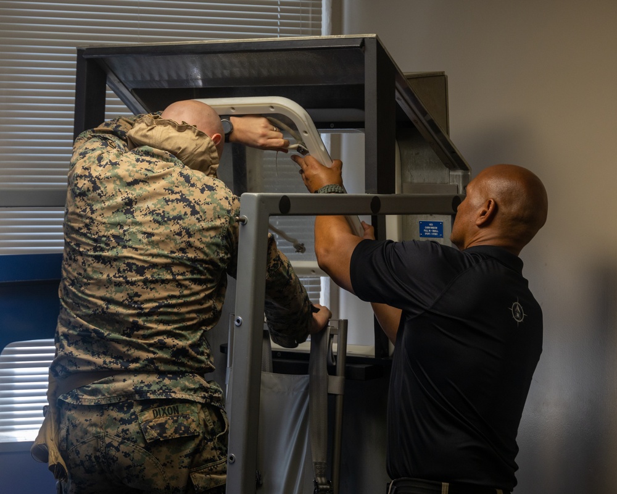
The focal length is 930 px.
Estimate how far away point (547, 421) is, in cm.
275.1
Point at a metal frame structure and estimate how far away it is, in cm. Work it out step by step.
Location: (289, 75)
Edges: (79, 53), (447, 130)
Apparent span = √((447 - 79)² + (130 - 53)²) = 376 px
Real span ≈ 93.6 cm
Distance = focal length · real span / apparent span = 930 · 93.6 / 376 = 231.5 cm
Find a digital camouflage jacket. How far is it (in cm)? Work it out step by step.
Location: (155, 263)
Edges: (145, 117), (162, 396)
Apparent span = √((162 - 145)² + (396 - 117)²) = 280 px
Real span ≈ 61.5 cm
Distance = focal length · real span / apparent span = 930 · 61.5 / 280 = 204.3 cm
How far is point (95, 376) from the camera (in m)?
2.026
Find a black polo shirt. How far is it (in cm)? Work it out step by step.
Location: (454, 357)
Edges: (437, 244), (472, 483)
Apparent span = √((472 - 437)² + (483 - 244)²) = 242 px
Real span ≈ 55.7 cm
Distance = focal length · real span / apparent span = 930 · 55.7 / 242 = 214.1 cm
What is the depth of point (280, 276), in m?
2.166
